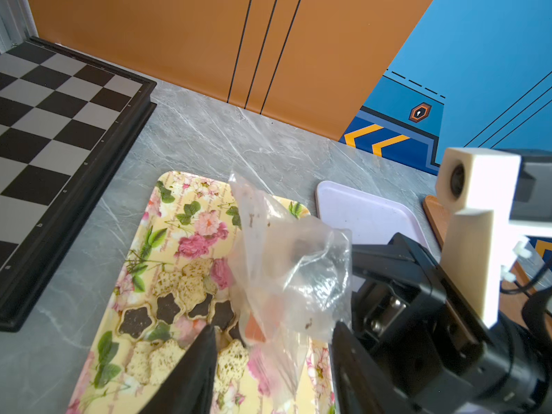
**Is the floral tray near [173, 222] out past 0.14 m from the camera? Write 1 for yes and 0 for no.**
1

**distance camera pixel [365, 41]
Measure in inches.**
I'd say 16.1 in.

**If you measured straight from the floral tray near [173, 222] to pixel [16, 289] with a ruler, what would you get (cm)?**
Best guess: 13.2 cm.

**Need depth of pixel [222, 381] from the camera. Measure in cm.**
It's about 21.2 cm away.

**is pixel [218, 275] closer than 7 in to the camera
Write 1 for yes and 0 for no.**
0

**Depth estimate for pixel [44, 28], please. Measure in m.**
The depth is 0.377 m.

